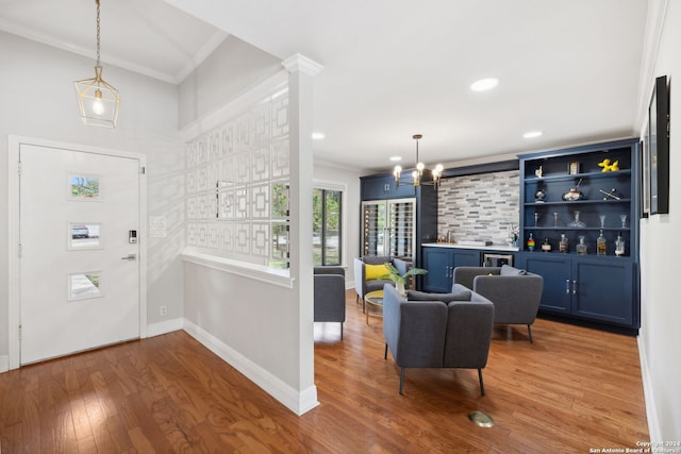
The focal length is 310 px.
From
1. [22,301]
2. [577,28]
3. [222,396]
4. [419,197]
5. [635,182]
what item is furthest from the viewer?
[419,197]

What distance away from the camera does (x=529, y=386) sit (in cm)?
248

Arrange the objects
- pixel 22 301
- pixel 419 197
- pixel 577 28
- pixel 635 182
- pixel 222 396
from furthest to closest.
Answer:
pixel 419 197
pixel 635 182
pixel 22 301
pixel 222 396
pixel 577 28

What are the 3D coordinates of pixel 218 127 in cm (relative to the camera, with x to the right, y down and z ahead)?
(-127, -104, 319)

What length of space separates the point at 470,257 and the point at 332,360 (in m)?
3.18

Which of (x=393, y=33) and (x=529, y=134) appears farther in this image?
(x=529, y=134)

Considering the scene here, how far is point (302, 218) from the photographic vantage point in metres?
2.14

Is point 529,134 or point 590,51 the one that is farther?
point 529,134

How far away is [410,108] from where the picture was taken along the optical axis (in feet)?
10.2

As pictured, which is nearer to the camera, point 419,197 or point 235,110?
point 235,110

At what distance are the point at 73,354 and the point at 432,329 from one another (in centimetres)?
341

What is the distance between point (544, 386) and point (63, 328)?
436 cm

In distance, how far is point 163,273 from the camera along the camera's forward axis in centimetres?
358

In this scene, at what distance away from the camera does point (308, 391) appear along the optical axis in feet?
7.07

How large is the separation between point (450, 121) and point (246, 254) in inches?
104

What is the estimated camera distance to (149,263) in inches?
137

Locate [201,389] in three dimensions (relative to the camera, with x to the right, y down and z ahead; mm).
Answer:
(-1091, 1279, 2404)

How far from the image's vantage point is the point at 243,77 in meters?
2.62

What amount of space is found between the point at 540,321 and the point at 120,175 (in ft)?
18.1

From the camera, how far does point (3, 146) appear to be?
263 centimetres

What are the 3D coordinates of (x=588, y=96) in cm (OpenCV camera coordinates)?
(223, -117, 274)

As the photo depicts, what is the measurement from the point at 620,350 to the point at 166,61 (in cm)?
571

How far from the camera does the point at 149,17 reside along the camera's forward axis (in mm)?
2510
